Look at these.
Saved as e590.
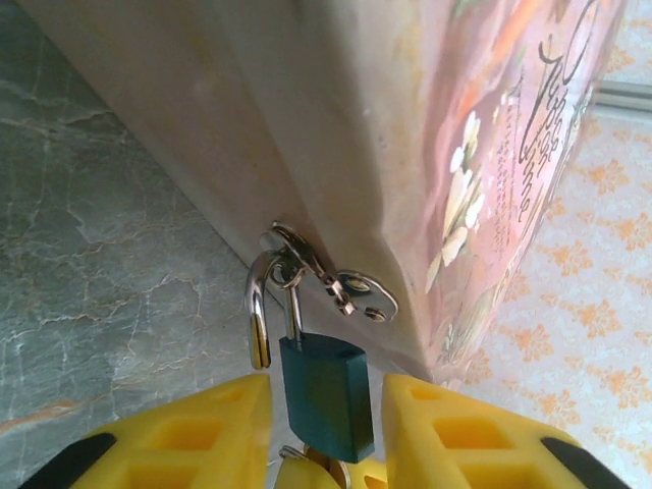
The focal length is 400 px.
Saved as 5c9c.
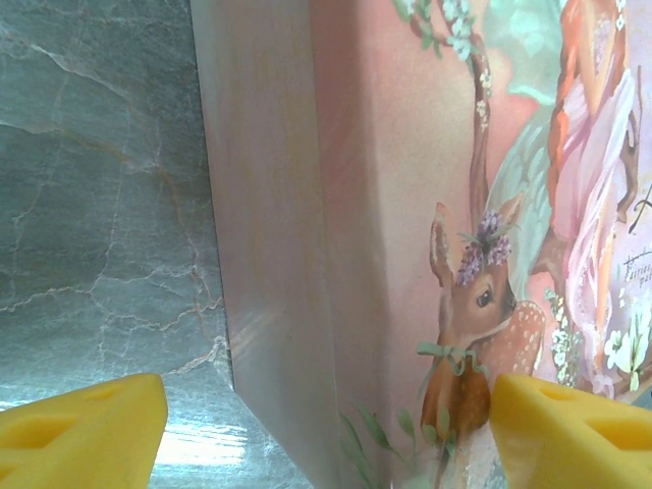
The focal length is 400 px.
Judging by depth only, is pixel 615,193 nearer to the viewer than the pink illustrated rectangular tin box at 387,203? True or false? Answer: false
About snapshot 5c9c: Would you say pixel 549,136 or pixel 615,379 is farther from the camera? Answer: pixel 615,379
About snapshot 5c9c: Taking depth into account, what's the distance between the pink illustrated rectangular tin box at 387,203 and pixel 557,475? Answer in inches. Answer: 2.2 inches
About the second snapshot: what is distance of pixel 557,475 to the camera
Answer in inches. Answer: 2.7 inches
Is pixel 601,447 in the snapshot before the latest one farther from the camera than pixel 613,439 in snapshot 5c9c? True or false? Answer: true
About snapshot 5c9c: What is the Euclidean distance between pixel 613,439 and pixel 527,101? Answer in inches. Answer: 2.6 inches
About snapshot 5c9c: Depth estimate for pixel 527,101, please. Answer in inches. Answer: 3.3 inches
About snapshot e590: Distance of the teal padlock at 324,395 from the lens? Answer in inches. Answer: 3.5 inches
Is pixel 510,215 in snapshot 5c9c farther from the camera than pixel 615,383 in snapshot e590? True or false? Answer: false
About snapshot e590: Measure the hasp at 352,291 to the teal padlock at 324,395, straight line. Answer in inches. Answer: 0.9 inches
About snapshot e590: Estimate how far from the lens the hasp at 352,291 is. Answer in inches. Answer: 3.5 inches
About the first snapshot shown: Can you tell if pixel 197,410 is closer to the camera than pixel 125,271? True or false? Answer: true
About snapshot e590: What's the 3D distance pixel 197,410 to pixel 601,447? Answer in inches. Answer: 25.9 inches
